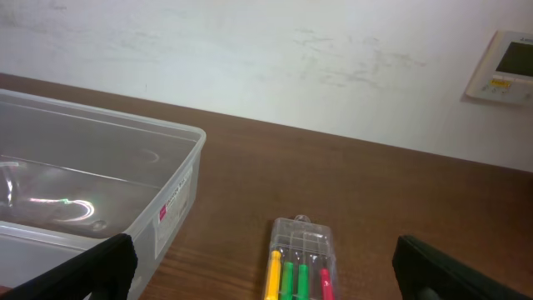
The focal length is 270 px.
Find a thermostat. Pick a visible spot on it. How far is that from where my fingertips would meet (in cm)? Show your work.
Where the fingertips would meet: at (263, 248), depth ≈ 9.5 cm
Thermostat: at (505, 65), depth ≈ 49.8 cm
Ahead = object depth - fingertip depth = 49.8 - 9.5 = 40.3 cm
Right of the fingertips ≈ 45.0 cm
Down from the fingertips ≈ -19.0 cm
Straight-line distance = √(ahead² + right² + down²) = √(40.3² + 45.0² + (-19.0)²) = 63.3 cm
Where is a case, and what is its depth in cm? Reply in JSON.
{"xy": [301, 252], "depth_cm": 30.5}
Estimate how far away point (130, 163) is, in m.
0.358
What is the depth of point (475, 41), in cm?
49.7
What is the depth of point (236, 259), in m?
0.292
